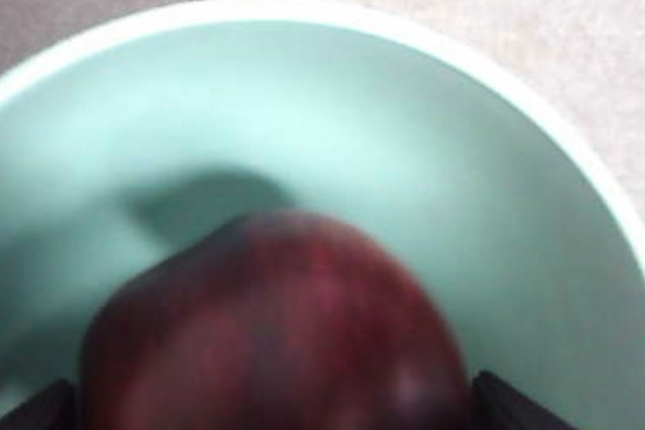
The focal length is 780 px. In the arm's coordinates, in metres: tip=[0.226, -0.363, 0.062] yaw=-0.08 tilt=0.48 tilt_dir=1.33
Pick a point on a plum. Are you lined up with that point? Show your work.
Plum: at (275, 400)
Spot straight below the gripper: (283, 398)
Error right in the picture ~ -0.003 m
Error up in the picture ~ 0.003 m
Picture right, in the arm's axes = (cos(yaw), sin(yaw)) = (cos(-0.08), sin(-0.08)) = (0.997, -0.080)
Picture up, in the arm's axes = (-sin(yaw), cos(yaw)) = (0.080, 0.997)
Move = error right * picture right + error up * picture up = -0.003 * (0.997, -0.080) + 0.003 * (0.080, 0.997) = (-0.003, 0.003) m
Goal = tip + move = (0.226, -0.363) + (-0.003, 0.003) = (0.223, -0.360) m
Distance to move = sqrt((-0.003)**2 + 0.003**2) = 0.004 m
Lined up (within 0.02 m)? 0.004 < 0.02, so yes
